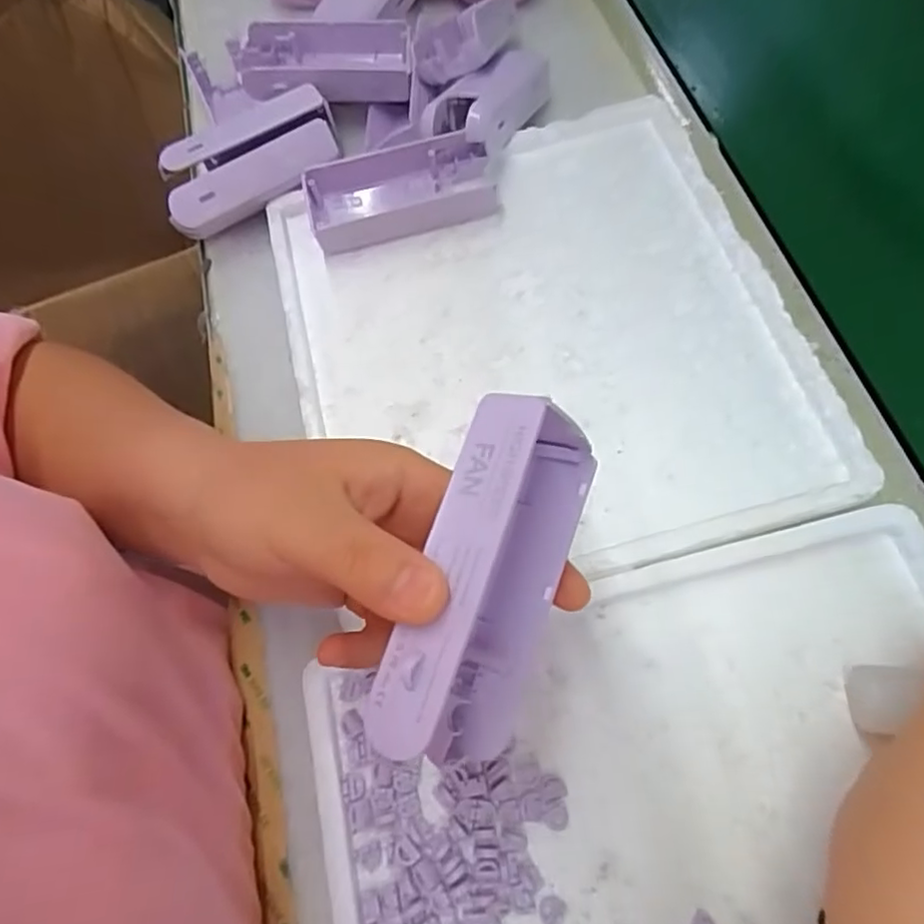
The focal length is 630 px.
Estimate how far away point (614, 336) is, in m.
0.325
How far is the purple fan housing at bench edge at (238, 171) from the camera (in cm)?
38.3
